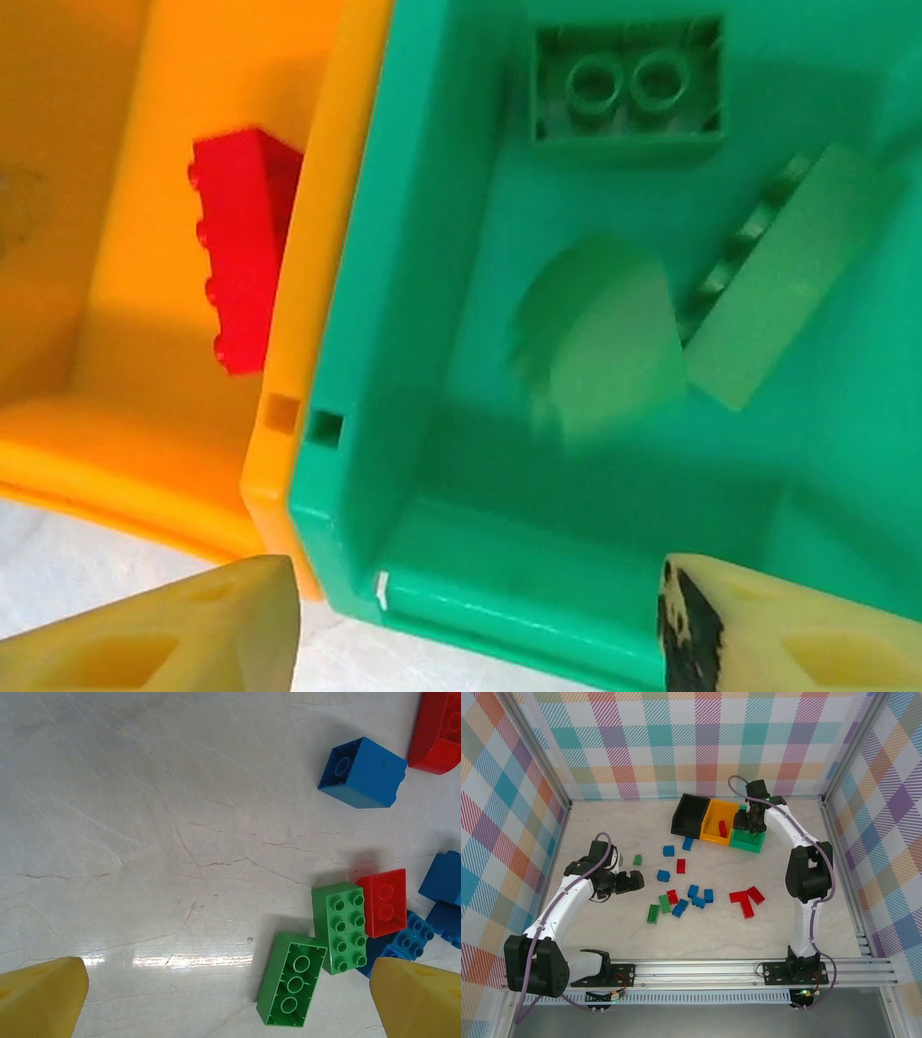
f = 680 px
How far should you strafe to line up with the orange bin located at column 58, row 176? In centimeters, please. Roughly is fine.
Left by 12cm
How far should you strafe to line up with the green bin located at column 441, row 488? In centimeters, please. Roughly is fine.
Left by 1cm
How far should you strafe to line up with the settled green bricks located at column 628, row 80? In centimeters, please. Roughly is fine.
Right by 4cm
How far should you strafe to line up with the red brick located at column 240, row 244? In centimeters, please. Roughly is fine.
Left by 6cm
